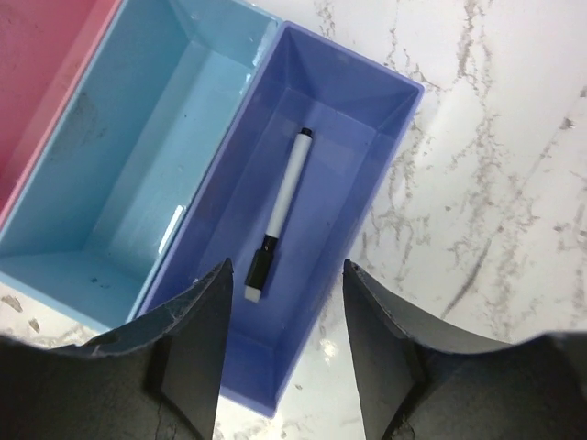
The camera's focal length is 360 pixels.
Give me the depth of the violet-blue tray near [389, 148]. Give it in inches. 7.1 inches
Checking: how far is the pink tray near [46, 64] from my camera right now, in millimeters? 228 millimeters
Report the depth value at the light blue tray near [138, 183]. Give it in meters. 0.238 meters
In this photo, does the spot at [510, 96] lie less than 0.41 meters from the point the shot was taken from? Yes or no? yes
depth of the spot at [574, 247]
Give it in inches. 9.2 inches
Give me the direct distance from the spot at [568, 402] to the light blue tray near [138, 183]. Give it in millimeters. 245 millimeters
